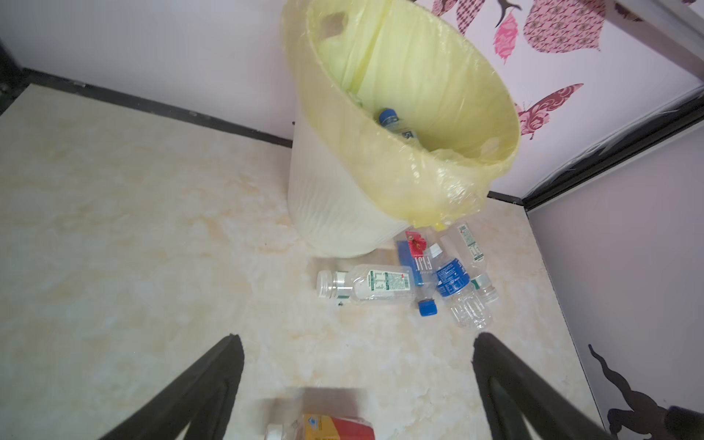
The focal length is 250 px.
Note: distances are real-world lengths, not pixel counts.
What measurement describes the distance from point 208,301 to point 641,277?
849 mm

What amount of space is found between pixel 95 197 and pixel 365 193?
40.8cm

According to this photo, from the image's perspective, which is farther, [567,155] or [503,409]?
[567,155]

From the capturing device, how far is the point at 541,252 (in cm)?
72.7

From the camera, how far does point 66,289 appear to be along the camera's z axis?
0.307m

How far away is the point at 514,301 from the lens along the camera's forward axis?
562 mm

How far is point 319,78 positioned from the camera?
0.202 metres

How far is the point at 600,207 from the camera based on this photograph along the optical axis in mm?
614

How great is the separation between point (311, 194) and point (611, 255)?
721 mm

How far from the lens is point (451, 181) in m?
0.194

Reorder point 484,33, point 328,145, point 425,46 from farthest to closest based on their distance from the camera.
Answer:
point 484,33
point 425,46
point 328,145

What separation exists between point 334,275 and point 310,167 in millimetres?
179

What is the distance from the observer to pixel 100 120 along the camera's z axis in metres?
0.410

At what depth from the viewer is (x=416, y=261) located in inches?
17.77

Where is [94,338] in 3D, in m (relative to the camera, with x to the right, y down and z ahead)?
(-0.317, 0.146, 0.298)

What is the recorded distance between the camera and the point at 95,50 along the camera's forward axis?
15.61 inches

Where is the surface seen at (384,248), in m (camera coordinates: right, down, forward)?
(0.059, 0.073, 0.501)

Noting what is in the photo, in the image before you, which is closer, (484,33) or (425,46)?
(425,46)

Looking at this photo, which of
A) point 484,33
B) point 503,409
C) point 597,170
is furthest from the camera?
point 597,170

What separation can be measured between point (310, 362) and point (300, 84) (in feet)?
1.152

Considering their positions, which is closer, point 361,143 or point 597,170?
point 361,143

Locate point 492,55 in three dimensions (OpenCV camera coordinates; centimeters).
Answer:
(24.0, -25.3, 43.1)

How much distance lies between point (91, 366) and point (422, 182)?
1.379 ft
